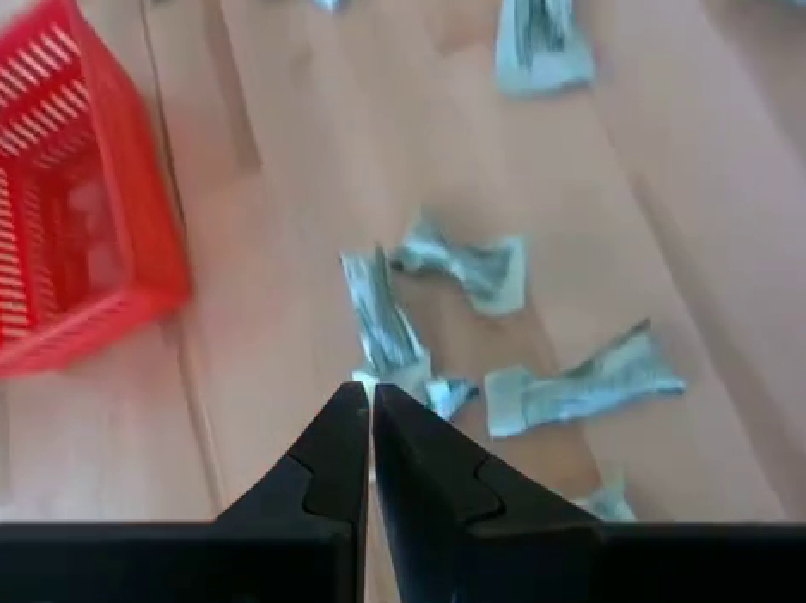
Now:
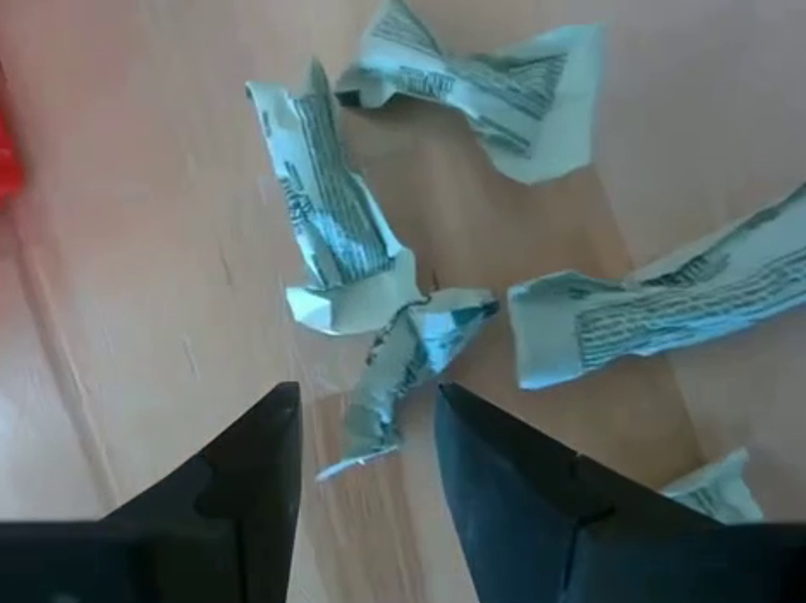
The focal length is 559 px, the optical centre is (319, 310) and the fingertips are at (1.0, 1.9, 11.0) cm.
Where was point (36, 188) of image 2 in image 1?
[197, 302]
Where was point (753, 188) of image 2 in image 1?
[619, 325]
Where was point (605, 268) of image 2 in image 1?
[541, 368]
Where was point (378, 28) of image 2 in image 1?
[416, 230]
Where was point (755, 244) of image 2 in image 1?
[617, 355]
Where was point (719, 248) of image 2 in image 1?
[599, 356]
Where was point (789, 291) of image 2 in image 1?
[636, 382]
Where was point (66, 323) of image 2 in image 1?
[206, 391]
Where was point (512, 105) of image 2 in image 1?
[484, 275]
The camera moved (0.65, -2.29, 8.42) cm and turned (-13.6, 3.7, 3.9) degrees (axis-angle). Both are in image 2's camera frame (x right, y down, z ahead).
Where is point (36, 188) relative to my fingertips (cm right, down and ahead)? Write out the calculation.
In image 1: (197, 302)
Lens distortion: small
Corrected for the turn = (197, 302) rotated by (13.6, -3.7, -3.9) degrees = (149, 175)
Parallax in x = 149 − 36 = 113 px
Pixels from centre = 149 − 319 = -170 px
Depth = (focal length × move right − pixels from centre × move ahead) / parallax = (559 × 0.65 − (-170) × 8.42) / 113 = (363.35 − (-1431.4)) / 113 = 1794.75 / 113 = 15.9 cm
Right of the camera = (x − centre x) × depth / focal length = (36 − 319) × 15.9 / 559 = -8.0 cm
Down from the camera = (y − centre y) × depth / focal length = (188 − 310) × 15.9 / 559 = -3.5 cm
Offset = (right, down, depth) − fingertips = (-8.0, -3.5, 15.9) − (1.0, 1.9, 11.0) = (-9.0, -5.4, 4.9) cm
Would the fingertips close on that exact spot? no
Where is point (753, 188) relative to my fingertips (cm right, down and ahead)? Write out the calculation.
In image 1: (619, 325)
Lens distortion: small
Corrected for the turn = (619, 325) rotated by (13.6, -3.7, -3.9) degrees = (577, 173)
Parallax in x = 577 − 753 = -176 px
Pixels from centre = 577 − 319 = 258 px
Depth = (focal length × move right − pixels from centre × move ahead) / parallax = (559 × 0.65 − 258 × 8.42) / (-176) = (363.35 − 2172.36) / (-176) = -1809.01 / (-176) = 10.3 cm
Right of the camera = (x − centre x) × depth / focal length = (753 − 319) × 10.3 / 559 = 8.0 cm
Down from the camera = (y − centre y) × depth / focal length = (188 − 310) × 10.3 / 559 = -2.2 cm
Offset = (right, down, depth) − fingertips = (8.0, -2.2, 10.3) − (1.0, 1.9, 11.0) = (7.0, -4.1, -0.7) cm
Would the fingertips close on that exact spot? no
